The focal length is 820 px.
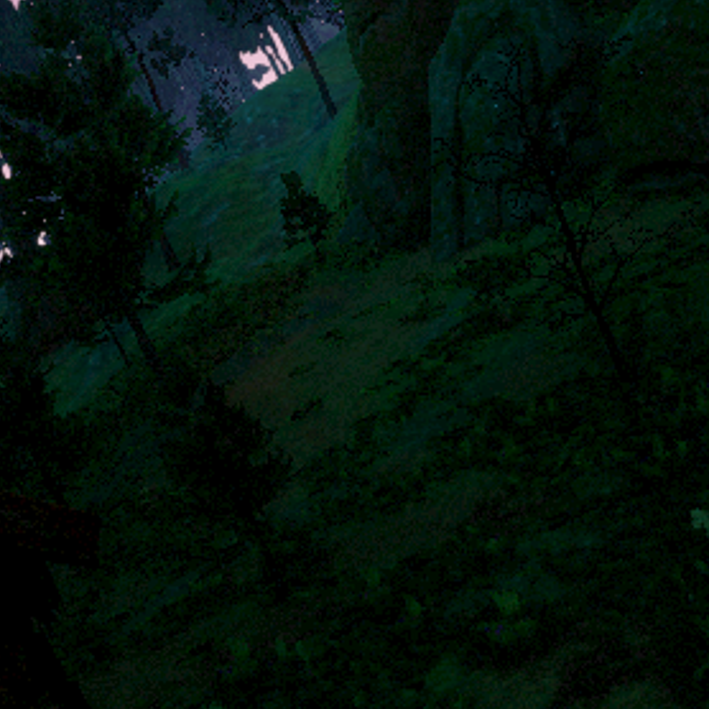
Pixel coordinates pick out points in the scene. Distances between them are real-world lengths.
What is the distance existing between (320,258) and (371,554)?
20.6 m

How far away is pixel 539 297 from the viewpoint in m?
19.3

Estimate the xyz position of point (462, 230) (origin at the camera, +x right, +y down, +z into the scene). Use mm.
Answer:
(3056, -3721, 26776)

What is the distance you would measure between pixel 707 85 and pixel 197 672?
56.0ft

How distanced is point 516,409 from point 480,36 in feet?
58.7

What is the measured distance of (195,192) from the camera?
2357 inches

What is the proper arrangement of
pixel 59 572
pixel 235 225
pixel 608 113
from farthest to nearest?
pixel 235 225, pixel 608 113, pixel 59 572

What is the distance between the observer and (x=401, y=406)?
57.5 feet

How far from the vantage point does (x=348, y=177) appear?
1371 inches

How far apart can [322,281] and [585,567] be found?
2171 cm

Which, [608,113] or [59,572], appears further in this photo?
[608,113]

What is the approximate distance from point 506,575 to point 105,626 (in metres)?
7.12

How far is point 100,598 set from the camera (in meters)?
14.8

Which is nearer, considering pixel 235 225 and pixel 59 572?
pixel 59 572

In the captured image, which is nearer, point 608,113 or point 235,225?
point 608,113

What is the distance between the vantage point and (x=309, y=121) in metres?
76.7

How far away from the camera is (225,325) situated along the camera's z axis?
30.3 meters

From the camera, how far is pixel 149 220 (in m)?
26.0

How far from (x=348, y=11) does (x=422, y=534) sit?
1102 inches

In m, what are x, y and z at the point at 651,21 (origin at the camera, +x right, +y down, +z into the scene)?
(6.50, -7.54, 21.13)

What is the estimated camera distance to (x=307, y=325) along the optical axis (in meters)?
27.5

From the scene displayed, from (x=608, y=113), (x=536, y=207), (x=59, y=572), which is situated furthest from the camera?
(x=536, y=207)

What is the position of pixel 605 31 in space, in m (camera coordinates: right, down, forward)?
(7.40, -9.90, 28.31)
